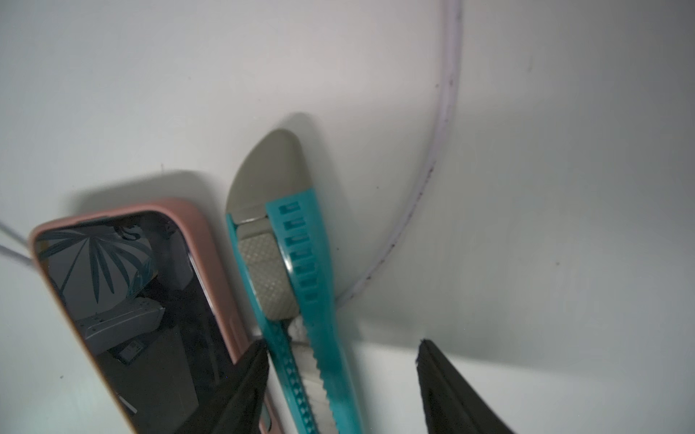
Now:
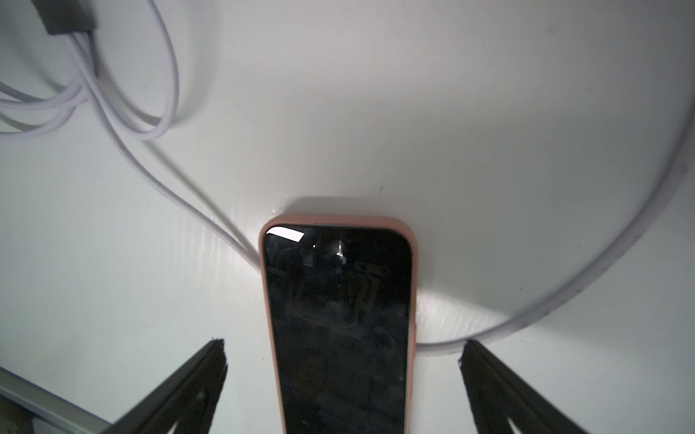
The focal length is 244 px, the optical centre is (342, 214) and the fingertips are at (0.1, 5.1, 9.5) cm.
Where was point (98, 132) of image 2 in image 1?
out of view
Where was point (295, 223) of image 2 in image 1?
[59, 226]
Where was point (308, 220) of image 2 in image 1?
[72, 220]
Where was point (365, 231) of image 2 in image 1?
[128, 218]
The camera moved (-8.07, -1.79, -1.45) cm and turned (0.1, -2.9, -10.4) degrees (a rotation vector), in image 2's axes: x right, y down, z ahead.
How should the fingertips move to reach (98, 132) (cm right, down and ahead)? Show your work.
Match in image 1: out of view, so can't triangulate
Estimated depth ≈ 13.9 cm
Right of the camera ≈ -13.9 cm
Down from the camera ≈ -4.4 cm
Offset = (right, down, depth) - fingertips = (-13.9, -4.4, 13.9) - (0.1, 5.1, 9.5) = (-14.0, -9.5, 4.4) cm
Would the fingertips close on that exact spot? no
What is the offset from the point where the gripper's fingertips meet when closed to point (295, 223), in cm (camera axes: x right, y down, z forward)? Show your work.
Match in image 1: (59, 226)
Lens distortion: small
Corrected for the turn = (59, 226) rotated by (-0.1, 2.9, 10.4) degrees = (89, 178)
Parallax in x = 89 - 295 = -206 px
Pixels from centre = 89 - 342 = -253 px
Depth = (focal length * move right - pixels from centre * move ahead) / parallax = (244 * (-8.07) - (-253) * (-1.45)) / (-206) = (-1969.08 - 366.85) / (-206) = -2335.93 / (-206) = 11.3 cm
Right of the camera = (x - centre x) * depth / focal length = (295 - 342) * 11.3 / 244 = -2.2 cm
Down from the camera = (y - centre y) * depth / focal length = (223 - 214) * 11.3 / 244 = 0.4 cm
Offset = (right, down, depth) - fingertips = (-2.2, 0.4, 11.3) - (0.1, 5.1, 9.5) = (-2.3, -4.7, 1.8) cm
Would the fingertips close on that exact spot? no
